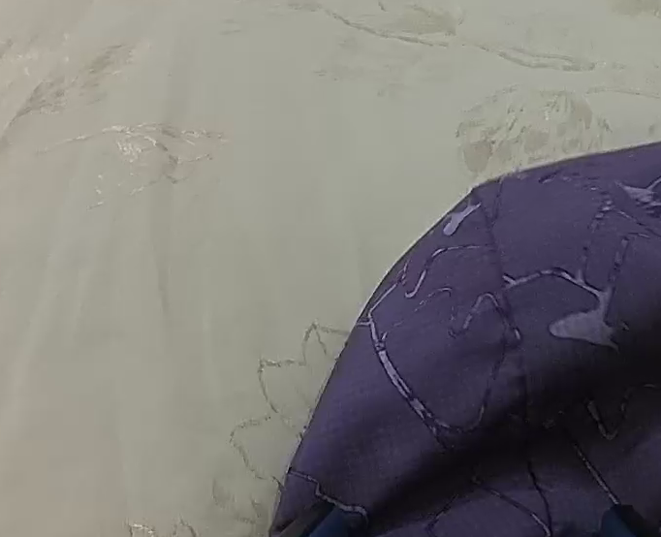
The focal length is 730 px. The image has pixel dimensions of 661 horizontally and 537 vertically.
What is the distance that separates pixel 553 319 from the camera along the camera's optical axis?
0.135 m

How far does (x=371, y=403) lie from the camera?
0.137 metres

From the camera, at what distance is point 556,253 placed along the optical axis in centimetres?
14.3

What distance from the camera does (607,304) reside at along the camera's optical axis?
0.133 metres

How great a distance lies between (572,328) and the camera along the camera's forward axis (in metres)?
0.133

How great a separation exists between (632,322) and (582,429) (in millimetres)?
24

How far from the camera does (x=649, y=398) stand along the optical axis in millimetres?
136

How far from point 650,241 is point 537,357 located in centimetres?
3.4

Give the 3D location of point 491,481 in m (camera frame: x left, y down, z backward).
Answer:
(-0.031, 0.041, -0.133)

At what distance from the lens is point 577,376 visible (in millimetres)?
134

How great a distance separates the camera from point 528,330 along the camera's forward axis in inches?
5.35

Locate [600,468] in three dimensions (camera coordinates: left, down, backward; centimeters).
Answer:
(-5.4, 4.0, -13.6)

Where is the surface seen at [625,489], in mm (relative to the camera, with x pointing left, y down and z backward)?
(-60, 45, -134)

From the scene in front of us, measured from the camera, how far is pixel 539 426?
0.137 meters
